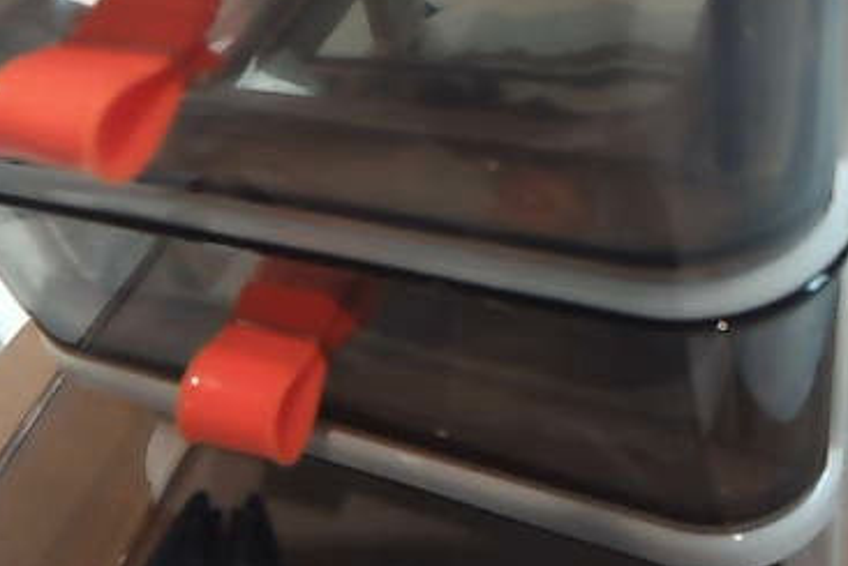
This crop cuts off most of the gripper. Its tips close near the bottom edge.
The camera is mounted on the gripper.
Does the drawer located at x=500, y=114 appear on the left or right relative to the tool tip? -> right
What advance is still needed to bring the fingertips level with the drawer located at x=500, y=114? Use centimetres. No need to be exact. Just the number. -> 2
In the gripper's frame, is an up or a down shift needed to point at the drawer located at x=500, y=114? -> up
